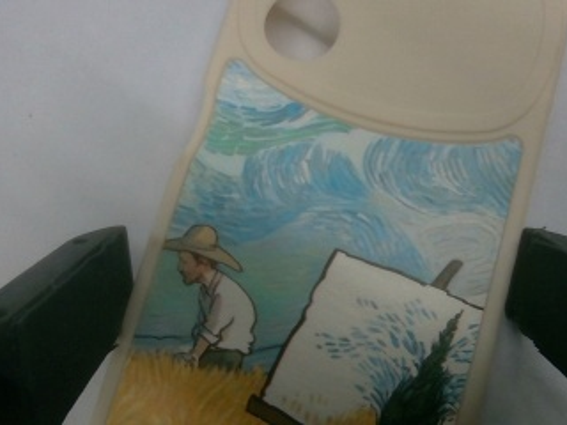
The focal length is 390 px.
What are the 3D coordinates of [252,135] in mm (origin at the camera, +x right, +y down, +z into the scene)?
(-7, -17, 84)

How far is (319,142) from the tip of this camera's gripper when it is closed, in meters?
0.04

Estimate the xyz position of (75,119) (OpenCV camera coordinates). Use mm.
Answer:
(-58, -26, 107)

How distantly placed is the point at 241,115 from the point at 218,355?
5.1 centimetres

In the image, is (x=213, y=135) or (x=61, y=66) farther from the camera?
(x=61, y=66)

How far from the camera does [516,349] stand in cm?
8.1

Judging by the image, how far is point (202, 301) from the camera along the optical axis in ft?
0.26

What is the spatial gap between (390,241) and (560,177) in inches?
2.26

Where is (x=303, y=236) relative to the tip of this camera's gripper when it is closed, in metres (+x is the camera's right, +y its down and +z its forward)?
(-0.004, -0.002, -0.033)

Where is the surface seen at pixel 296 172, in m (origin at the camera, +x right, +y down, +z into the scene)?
(0.003, -0.008, 0.081)

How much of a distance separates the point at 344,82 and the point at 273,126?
1.8 centimetres

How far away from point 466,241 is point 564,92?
5.9cm

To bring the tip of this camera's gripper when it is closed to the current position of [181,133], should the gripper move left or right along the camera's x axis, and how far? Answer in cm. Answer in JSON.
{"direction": "left", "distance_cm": 3.7}

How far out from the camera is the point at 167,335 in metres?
0.08

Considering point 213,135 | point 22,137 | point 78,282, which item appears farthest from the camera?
point 22,137

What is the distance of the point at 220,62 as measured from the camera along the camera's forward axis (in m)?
0.10

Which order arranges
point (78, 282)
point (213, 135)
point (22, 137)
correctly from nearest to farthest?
point (78, 282) → point (213, 135) → point (22, 137)

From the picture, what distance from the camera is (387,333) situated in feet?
0.25

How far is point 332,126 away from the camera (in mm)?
83

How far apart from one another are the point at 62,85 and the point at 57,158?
21 millimetres

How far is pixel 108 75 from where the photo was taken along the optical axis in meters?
0.11

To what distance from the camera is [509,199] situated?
0.08 meters

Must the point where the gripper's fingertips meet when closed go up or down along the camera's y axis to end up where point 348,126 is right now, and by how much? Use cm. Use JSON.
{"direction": "up", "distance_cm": 2.5}

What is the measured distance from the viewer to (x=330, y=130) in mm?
83

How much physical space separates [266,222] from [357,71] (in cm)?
3.9

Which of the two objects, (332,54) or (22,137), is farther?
(22,137)
